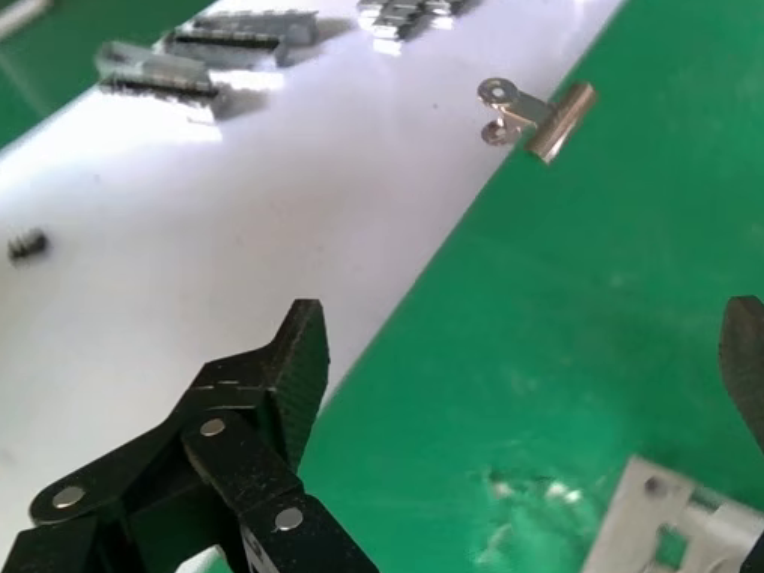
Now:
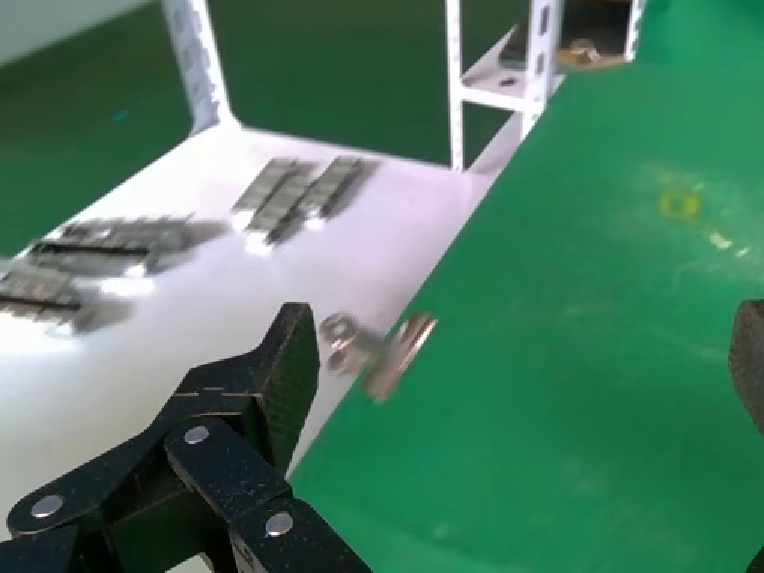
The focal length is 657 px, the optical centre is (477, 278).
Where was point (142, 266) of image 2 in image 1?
[272, 59]
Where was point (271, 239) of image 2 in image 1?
[400, 36]
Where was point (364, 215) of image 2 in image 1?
[495, 15]
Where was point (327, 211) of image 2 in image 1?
[456, 9]
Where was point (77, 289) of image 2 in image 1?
[212, 77]
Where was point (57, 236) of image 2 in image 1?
[188, 28]
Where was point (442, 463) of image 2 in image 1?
[615, 222]
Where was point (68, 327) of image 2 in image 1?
[207, 111]
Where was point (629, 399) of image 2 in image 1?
out of view
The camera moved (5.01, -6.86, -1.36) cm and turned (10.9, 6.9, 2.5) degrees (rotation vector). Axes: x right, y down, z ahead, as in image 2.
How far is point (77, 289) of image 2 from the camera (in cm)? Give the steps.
Match in image 1: (212, 77)
Lens distortion: small
Without the rotation = (212, 77) rotated by (-10.9, -6.9, -2.5) degrees = (121, 214)
Disparity in y = 214 − 289 = -75 px
Pixels from centre = 214 − 278 = -64 px
Depth = (focal length × move down − pixels from centre × move ahead) / disparity = (657 × (-6.86) − (-64) × (-1.36)) / (-75) = (-4507.02 − 87.04) / (-75) = -4594.06 / (-75) = 61.3 cm
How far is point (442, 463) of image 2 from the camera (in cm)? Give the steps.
Match in image 1: (615, 222)
Lens distortion: small
Without the rotation = (615, 222) rotated by (-10.9, -6.9, -2.5) degrees = (534, 343)
Disparity in y = 343 − 463 = -120 px
Pixels from centre = 343 − 278 = 65 px
Depth = (focal length × move down − pixels from centre × move ahead) / disparity = (657 × (-6.86) − 65 × (-1.36)) / (-120) = (-4507.02 − (-88.4)) / (-120) = -4418.62 / (-120) = 36.8 cm
